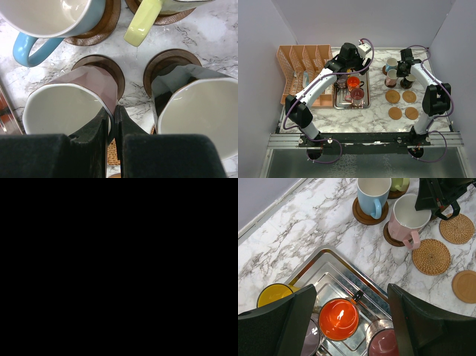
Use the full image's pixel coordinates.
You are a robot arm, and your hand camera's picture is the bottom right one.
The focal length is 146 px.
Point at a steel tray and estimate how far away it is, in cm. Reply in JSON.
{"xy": [331, 254], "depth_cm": 42.3}
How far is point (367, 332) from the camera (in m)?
0.373
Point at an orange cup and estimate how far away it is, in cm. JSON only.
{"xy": [338, 319], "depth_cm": 34.9}
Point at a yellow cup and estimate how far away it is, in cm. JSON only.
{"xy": [273, 295], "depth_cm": 34.9}
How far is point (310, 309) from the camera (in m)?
0.134
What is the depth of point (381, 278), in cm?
40.7
